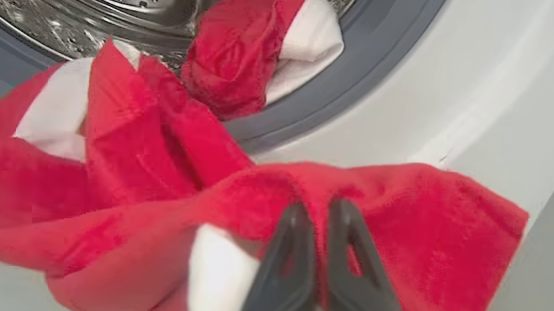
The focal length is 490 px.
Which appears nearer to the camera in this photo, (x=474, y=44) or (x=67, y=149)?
(x=67, y=149)

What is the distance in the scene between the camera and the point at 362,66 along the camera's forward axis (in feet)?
0.992

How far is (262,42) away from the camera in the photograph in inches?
12.77

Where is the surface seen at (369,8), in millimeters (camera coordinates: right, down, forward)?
(60, -95, 312)

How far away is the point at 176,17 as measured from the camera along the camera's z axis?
2.068 feet

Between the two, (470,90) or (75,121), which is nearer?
(75,121)

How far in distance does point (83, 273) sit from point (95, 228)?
16 mm

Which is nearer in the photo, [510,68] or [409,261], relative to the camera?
[409,261]

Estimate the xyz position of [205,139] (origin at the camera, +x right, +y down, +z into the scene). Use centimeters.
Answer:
(-3.6, -0.8, 25.1)

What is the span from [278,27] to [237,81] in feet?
0.159

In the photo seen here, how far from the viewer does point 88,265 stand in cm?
16.7

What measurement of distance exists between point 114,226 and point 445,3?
0.228m

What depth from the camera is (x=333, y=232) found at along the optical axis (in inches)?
3.64

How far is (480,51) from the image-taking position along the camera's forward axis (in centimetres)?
30.8

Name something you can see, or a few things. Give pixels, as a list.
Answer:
- cloth [119, 207]

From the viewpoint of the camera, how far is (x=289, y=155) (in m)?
0.341

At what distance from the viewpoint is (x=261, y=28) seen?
1.084ft

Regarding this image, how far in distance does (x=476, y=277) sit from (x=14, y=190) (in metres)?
0.198
